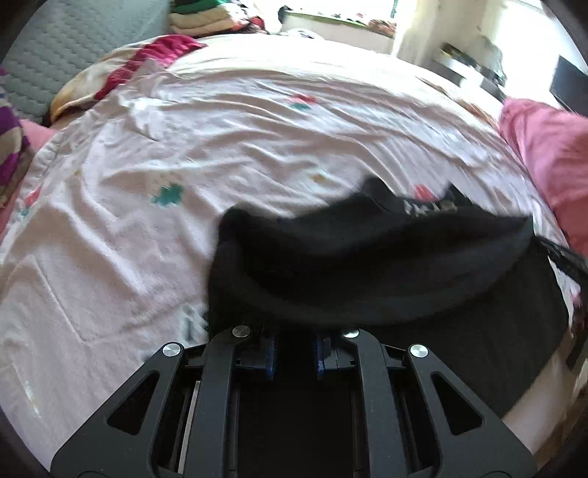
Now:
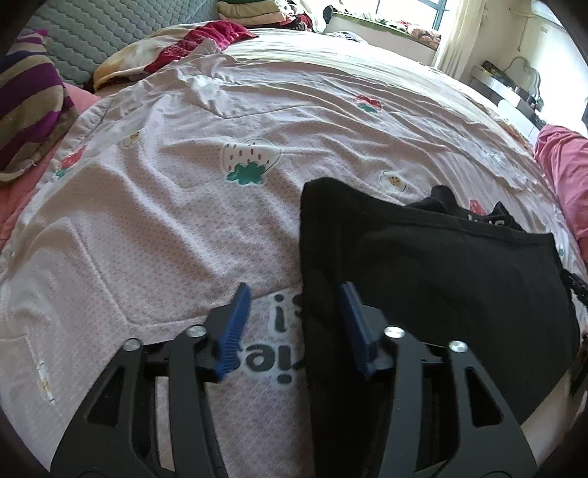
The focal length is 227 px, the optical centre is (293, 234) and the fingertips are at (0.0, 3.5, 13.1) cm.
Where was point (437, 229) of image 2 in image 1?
[360, 229]
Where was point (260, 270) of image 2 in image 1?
[174, 286]
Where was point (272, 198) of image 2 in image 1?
[187, 216]
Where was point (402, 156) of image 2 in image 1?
[332, 150]
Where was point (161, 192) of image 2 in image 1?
[99, 223]
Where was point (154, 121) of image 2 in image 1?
[95, 154]
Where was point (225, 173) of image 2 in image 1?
[150, 197]
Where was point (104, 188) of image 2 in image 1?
[56, 224]
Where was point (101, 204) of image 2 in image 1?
[56, 239]
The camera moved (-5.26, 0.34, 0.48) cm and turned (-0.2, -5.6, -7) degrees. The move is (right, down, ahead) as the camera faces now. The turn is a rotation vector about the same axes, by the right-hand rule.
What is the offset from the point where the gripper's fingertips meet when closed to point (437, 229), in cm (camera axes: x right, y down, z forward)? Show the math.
In image 1: (360, 229)
Lens distortion: too large to triangulate
Estimated depth ≈ 15.5 cm
Right of the camera ≈ 11.5 cm
Down from the camera ≈ -0.4 cm
From the fingertips = (right, down, depth) − fingertips = (11.5, -0.4, 15.5) − (0.0, 3.5, 13.1) = (11.5, -3.9, 2.4) cm
Would the fingertips close on that exact spot? no
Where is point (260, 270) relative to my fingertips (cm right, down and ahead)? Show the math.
In image 1: (174, 286)
Lens distortion: too large to triangulate
Estimated depth ≈ 14.4 cm
Right of the camera = (x − centre x) × depth / focal length = (260 − 293) × 14.4 / 227 = -2.1 cm
Down from the camera = (y − centre y) × depth / focal length = (270 − 234) × 14.4 / 227 = 2.3 cm
From the fingertips = (right, down, depth) − fingertips = (-2.1, 2.3, 14.4) − (0.0, 3.5, 13.1) = (-2.1, -1.2, 1.3) cm
Would the fingertips close on that exact spot? no
